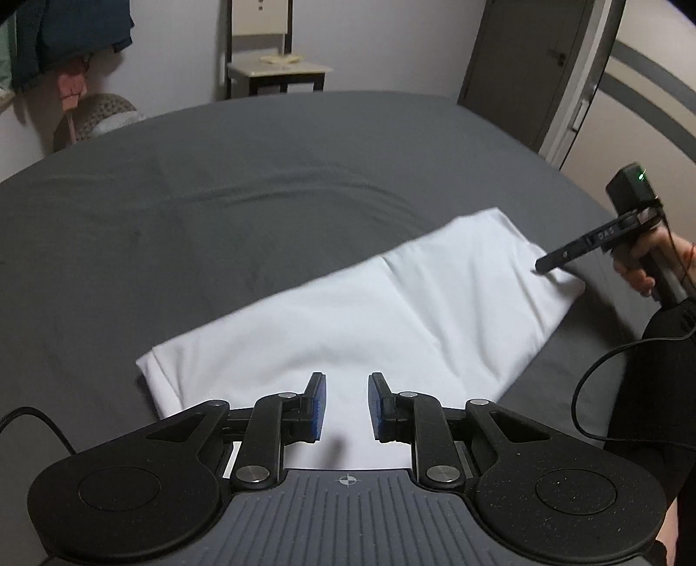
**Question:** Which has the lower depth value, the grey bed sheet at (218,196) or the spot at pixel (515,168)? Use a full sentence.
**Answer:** Of the grey bed sheet at (218,196) and the spot at pixel (515,168), nearest the camera position is the grey bed sheet at (218,196).

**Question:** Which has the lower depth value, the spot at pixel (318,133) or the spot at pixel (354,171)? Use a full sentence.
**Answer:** Of the spot at pixel (318,133) and the spot at pixel (354,171), nearest the camera position is the spot at pixel (354,171).

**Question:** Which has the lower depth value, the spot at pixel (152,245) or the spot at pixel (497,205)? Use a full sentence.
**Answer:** Of the spot at pixel (152,245) and the spot at pixel (497,205), nearest the camera position is the spot at pixel (152,245).

